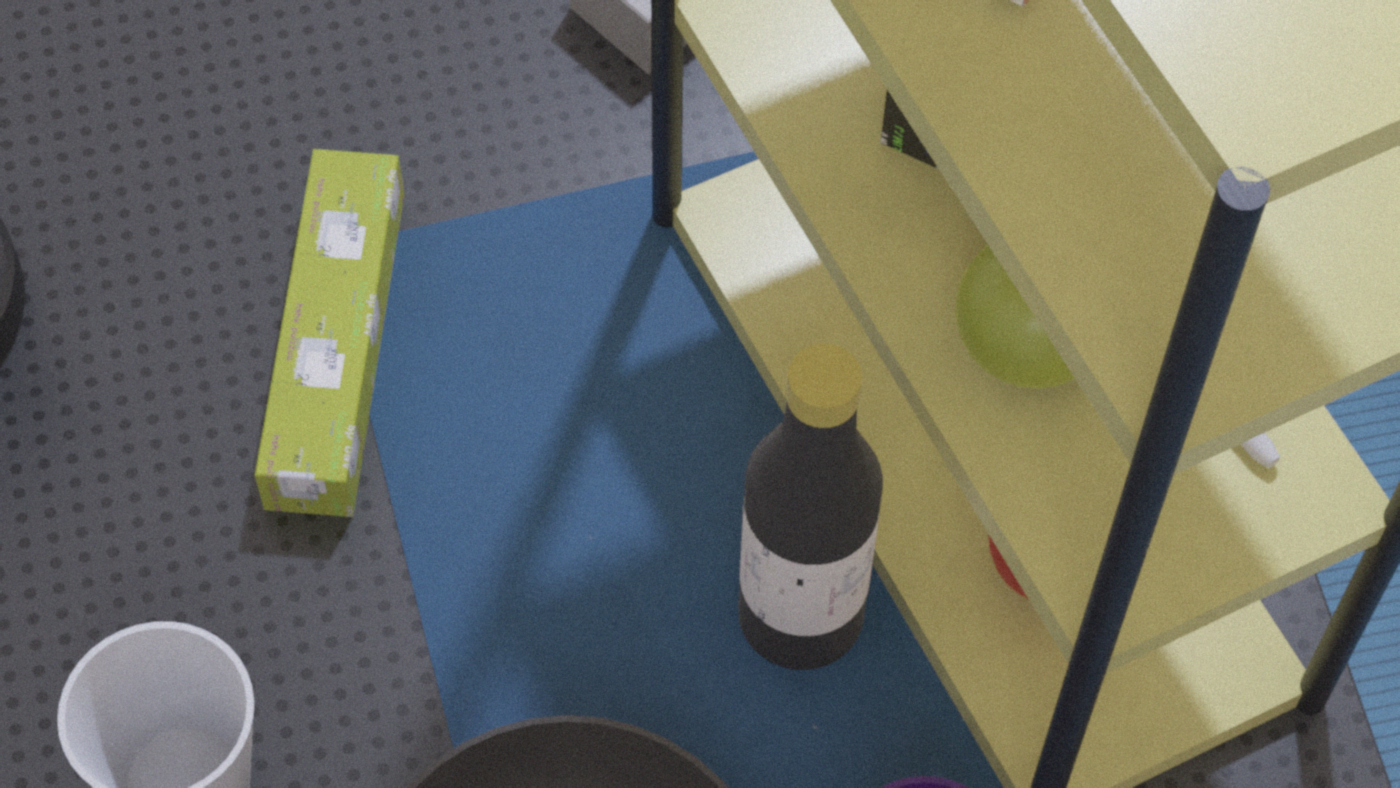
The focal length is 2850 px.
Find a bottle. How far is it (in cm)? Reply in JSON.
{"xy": [810, 519], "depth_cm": 121.4}
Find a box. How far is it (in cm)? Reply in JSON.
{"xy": [331, 334], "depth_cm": 138.6}
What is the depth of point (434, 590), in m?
1.361
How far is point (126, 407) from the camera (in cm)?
140.9
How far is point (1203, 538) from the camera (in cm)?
116.5
